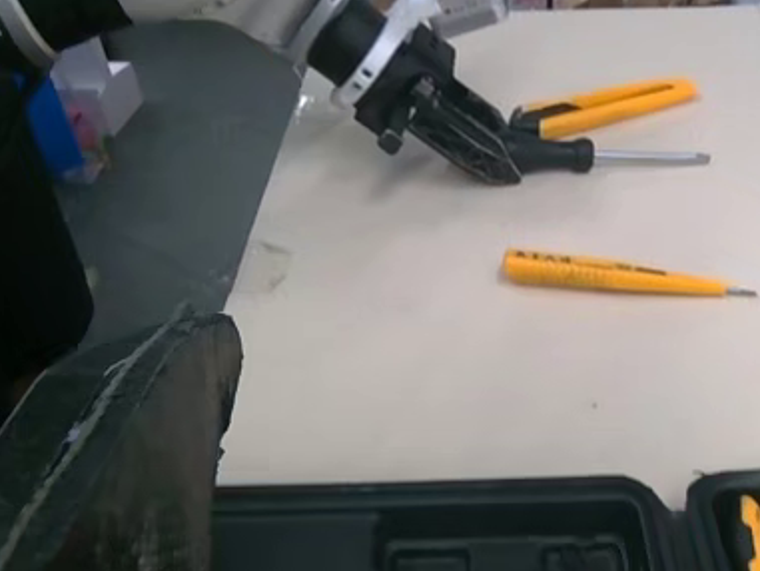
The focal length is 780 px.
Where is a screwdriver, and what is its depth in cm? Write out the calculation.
Location: (537, 268)
Endpoints: (503, 265), (751, 290)
Size in the image = √((751 - 503)² + (290 - 265)²) = 249 px
Real size ≈ 12.2 cm
Distance from the camera = focal length · real size / size in the image = 780 · 12.2 / 249 = 38.2 cm
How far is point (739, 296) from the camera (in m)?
0.378
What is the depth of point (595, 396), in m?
0.332
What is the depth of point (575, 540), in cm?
26.4
